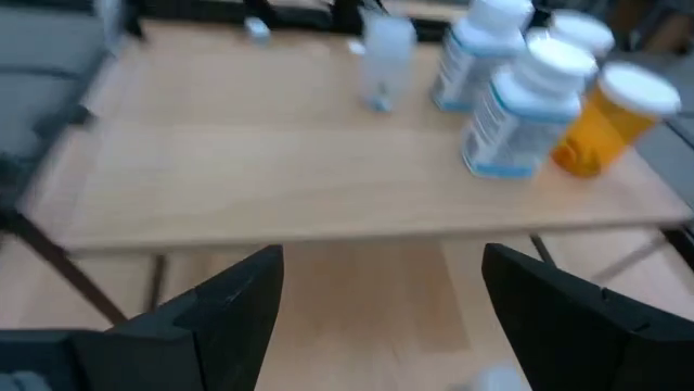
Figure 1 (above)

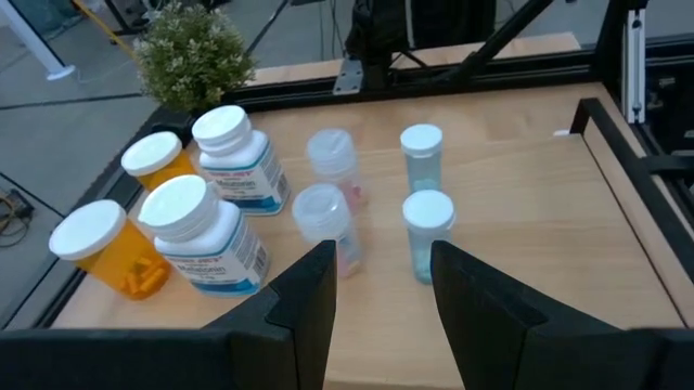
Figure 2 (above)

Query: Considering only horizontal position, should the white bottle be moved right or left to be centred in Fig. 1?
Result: Left.
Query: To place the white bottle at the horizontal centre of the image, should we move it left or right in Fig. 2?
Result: Right.
